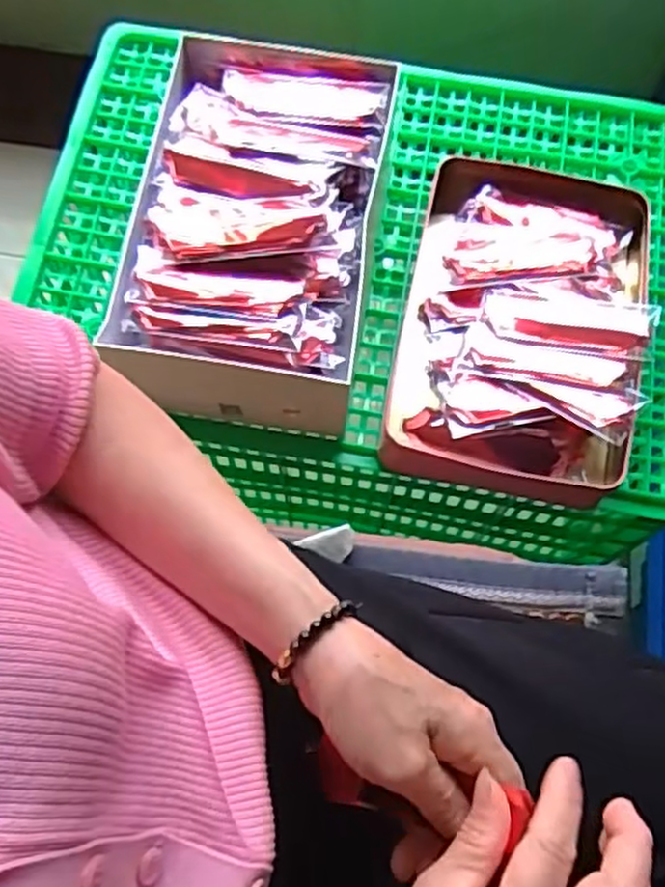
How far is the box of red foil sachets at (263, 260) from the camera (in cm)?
66.3
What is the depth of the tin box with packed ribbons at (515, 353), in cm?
68.2
